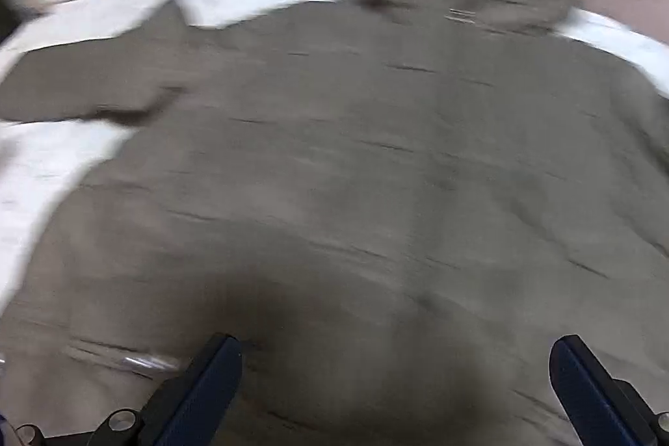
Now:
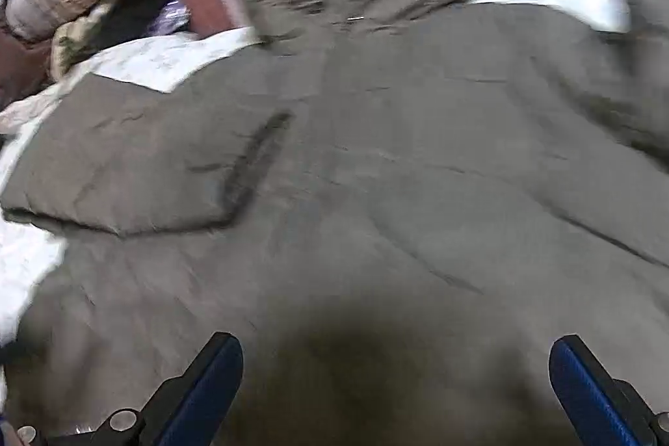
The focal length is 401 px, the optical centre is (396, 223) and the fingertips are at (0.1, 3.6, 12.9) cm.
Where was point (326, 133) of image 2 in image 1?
[441, 110]
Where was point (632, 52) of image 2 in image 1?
out of view
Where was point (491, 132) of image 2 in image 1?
[583, 155]
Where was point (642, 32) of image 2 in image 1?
out of view
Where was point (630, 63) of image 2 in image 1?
out of view
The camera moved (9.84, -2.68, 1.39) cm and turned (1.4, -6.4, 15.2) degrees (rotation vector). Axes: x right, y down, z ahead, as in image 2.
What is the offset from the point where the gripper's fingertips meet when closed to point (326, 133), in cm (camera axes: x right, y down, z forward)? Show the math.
Same point in image 1: (441, 110)
Lens distortion: small
Without the rotation = (441, 110) rotated by (-1.4, 6.4, -15.2) degrees = (456, 105)
Shift in x = 456 - 326 = 130 px
Pixels from centre = 456 - 396 = 60 px
Depth = (focal length × move right - pixels from centre × move ahead) / shift = (401 × 9.84 - 60 × 1.39) / 130 = (3945.84 - 83.4) / 130 = 3862.44 / 130 = 29.7 cm
Right of the camera ≈ -5.4 cm
Down from the camera ≈ -6.8 cm
From the fingertips = (right, down, depth) - fingertips = (-5.4, -6.8, 29.7) - (0.1, 3.6, 12.9) = (-5.5, -10.4, 16.8) cm
Is that point where the fingertips would close? no
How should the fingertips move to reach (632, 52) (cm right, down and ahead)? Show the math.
Same point in image 1: out of view, so can't triangulate
Depth by eye ≈ 22.4 cm
Right of the camera ≈ 16.3 cm
Down from the camera ≈ -11.8 cm
From the fingertips = (right, down, depth) - fingertips = (16.3, -11.8, 22.4) - (0.1, 3.6, 12.9) = (16.2, -15.4, 9.5) cm
Is that point where the fingertips would close? no
